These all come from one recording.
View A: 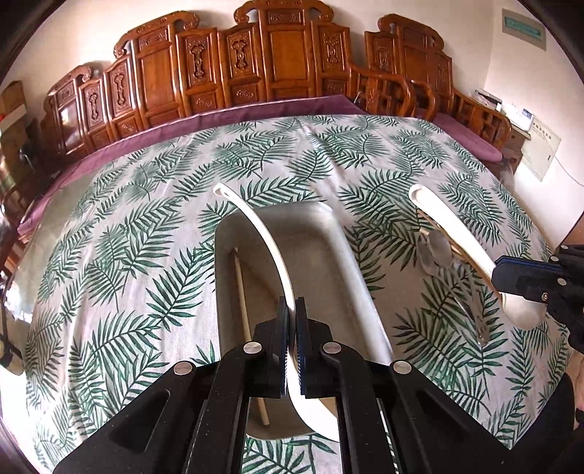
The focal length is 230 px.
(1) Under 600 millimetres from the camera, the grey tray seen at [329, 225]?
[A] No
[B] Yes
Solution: B
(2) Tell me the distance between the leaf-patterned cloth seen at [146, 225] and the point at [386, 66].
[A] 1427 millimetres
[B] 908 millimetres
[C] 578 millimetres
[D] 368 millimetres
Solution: A
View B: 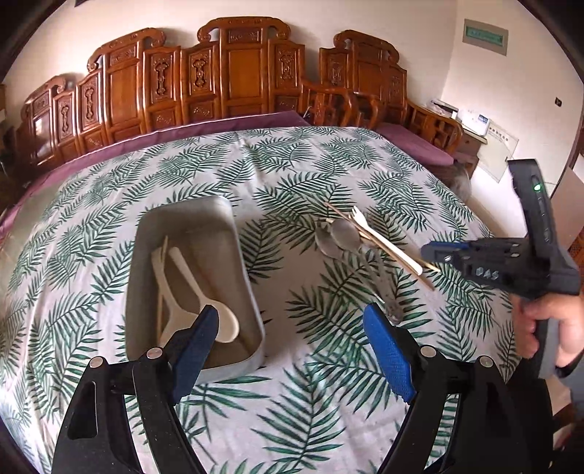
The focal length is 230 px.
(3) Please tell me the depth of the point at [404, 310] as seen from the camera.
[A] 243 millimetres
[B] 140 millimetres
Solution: A
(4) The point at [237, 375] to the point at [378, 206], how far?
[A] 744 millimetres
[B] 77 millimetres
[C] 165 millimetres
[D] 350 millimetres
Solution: D
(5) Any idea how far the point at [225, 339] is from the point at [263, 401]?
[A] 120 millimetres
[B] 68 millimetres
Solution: B
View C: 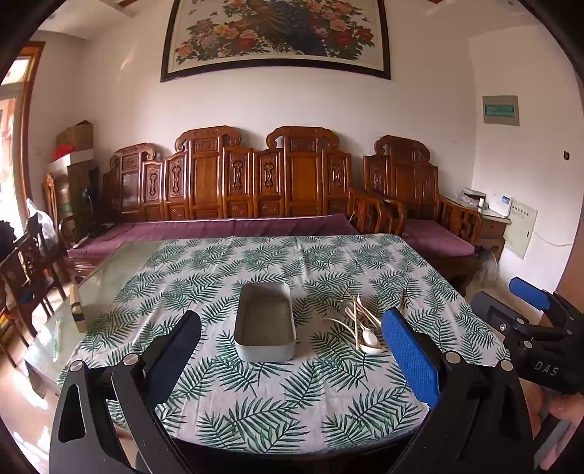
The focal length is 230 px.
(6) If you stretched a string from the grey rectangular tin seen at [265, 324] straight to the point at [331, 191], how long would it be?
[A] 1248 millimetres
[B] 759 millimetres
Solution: A
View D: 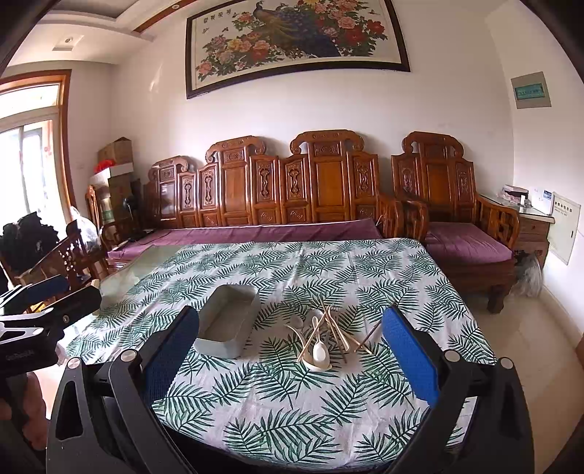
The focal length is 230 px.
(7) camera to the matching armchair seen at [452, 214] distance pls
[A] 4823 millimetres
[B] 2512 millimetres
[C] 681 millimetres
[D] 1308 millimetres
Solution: D
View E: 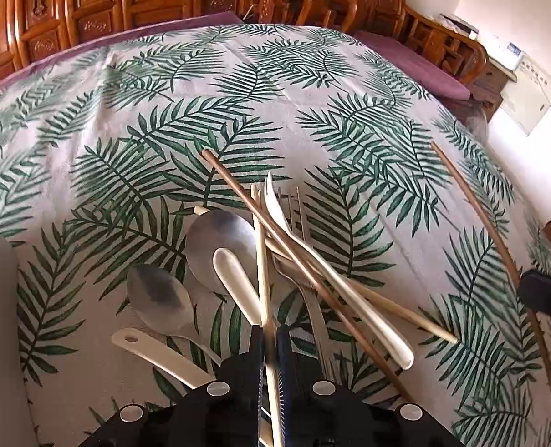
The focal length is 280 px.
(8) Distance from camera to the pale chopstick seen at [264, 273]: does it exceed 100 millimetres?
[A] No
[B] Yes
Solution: B
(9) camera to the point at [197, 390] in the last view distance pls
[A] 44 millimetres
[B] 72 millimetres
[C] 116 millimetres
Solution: B
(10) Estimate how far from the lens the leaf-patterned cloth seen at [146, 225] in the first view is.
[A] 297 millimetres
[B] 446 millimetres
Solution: A
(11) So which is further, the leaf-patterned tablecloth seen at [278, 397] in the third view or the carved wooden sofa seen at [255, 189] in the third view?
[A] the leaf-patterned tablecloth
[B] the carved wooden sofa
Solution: B
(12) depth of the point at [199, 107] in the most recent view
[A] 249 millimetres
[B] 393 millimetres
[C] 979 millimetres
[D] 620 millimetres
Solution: A
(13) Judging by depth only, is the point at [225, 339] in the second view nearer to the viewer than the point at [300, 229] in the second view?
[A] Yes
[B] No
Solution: A
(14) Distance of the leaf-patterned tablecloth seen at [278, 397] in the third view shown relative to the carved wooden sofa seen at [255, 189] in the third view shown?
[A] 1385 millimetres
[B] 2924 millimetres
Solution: A
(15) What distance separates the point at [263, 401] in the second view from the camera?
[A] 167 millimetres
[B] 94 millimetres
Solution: A
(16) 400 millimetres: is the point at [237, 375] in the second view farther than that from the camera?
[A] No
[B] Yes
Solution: A
